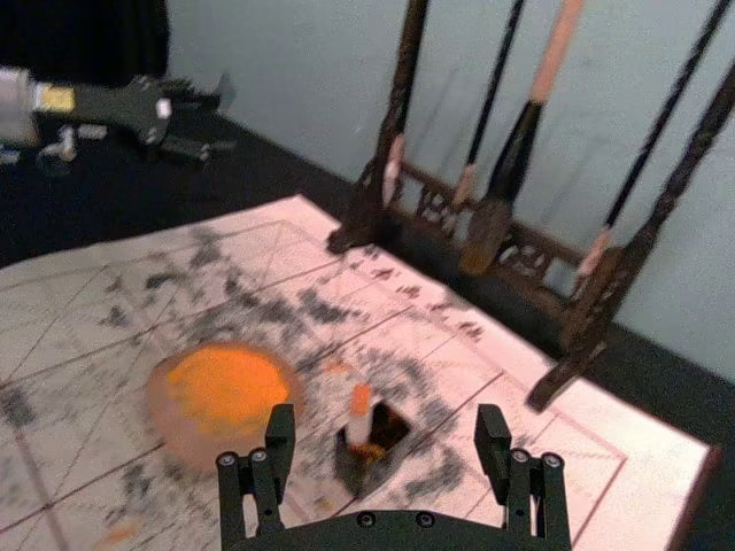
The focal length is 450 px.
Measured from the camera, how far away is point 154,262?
42.1 centimetres

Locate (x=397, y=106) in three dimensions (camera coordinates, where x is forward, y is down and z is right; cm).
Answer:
(42.4, -15.9, 3.1)

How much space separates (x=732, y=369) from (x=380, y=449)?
34.0 cm

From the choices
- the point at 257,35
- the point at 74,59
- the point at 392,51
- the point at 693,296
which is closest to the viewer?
the point at 693,296

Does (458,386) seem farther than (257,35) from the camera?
No

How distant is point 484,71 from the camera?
478mm

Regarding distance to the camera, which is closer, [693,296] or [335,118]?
[693,296]

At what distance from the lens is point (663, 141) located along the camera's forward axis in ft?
1.270

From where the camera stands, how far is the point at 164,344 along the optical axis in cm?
33.9

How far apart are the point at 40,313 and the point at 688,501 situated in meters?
0.475

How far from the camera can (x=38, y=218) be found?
0.448 m

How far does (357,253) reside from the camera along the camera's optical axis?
489 millimetres

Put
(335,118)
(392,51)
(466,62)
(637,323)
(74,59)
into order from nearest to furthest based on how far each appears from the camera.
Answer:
(637,323) < (466,62) < (392,51) < (335,118) < (74,59)

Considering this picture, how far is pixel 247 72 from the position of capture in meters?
0.743

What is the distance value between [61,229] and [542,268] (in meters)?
0.449

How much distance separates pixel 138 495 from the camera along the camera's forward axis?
0.245 m

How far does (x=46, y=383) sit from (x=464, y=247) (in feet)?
1.042

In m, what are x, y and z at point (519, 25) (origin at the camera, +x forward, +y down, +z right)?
(0.440, -0.246, 0.152)

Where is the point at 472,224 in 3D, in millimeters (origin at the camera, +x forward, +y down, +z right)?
(363, -41, 86)

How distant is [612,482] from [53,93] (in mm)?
494

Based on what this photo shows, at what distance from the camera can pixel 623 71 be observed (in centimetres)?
39.3

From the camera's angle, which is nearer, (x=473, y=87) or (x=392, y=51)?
(x=473, y=87)

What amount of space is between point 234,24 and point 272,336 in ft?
1.981
